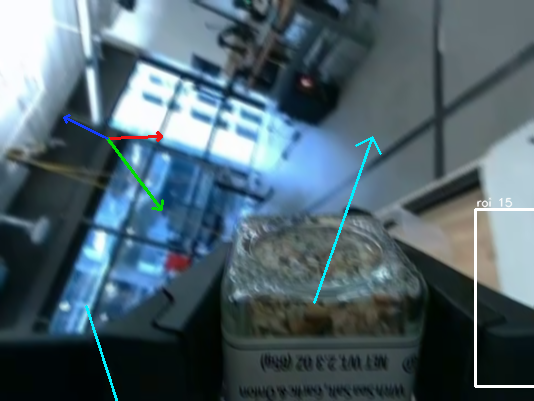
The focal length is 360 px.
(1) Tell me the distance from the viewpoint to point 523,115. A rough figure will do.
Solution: The estimated depth of point 523,115 from the camera is 1.4 m.
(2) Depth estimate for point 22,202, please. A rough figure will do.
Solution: The depth of point 22,202 is 4.2 m.
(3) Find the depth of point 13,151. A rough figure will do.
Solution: The distance between the lens and point 13,151 is 4.0 m.
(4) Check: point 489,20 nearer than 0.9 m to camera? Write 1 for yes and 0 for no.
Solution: 0
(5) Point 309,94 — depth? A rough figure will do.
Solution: Point 309,94 lies at roughly 3.4 m from the camera.
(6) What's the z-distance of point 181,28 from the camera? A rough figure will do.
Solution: The camera's distance to point 181,28 comes out to 4.3 m.
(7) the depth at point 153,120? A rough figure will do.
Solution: The range from the camera to point 153,120 is 4.8 m.
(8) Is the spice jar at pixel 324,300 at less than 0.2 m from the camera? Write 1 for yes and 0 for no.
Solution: 1
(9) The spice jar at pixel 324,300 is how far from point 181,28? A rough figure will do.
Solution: Taking depth into account, point 181,28 and the spice jar at pixel 324,300 are 4.9 m apart.
